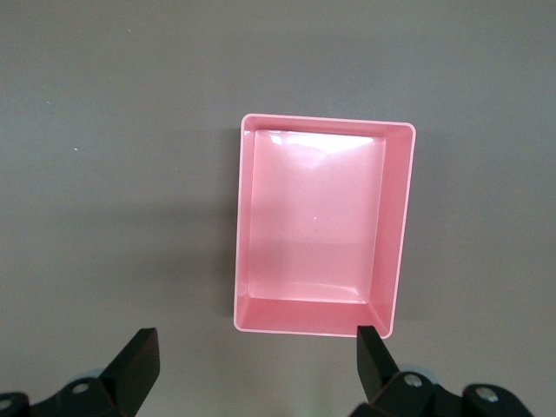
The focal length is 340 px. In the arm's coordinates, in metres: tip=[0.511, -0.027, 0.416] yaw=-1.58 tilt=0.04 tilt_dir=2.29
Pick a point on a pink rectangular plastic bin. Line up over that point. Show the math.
Pink rectangular plastic bin: pixel (325, 182)
Where the gripper would land: (278, 209)
Offset right in the picture ≈ 0.080 m
Offset up in the picture ≈ 0.048 m
Picture right, in the arm's axes = (cos(yaw), sin(yaw)) = (cos(-1.58), sin(-1.58)) = (-0.009, -1.000)
Picture up, in the arm's axes = (-sin(yaw), cos(yaw)) = (1.000, -0.009)
Move = offset right * picture right + offset up * picture up = 0.080 * (-0.009, -1.000) + 0.048 * (1.000, -0.009) = (0.047, -0.080) m
Target = tip + move = (0.511, -0.027) + (0.047, -0.080) = (0.558, -0.107) m
Distance to move = sqrt(0.047^2 + (-0.080)^2) = 0.093 m
Lined up before the move (within 0.02 m)? 0.093 >= 0.02, so no
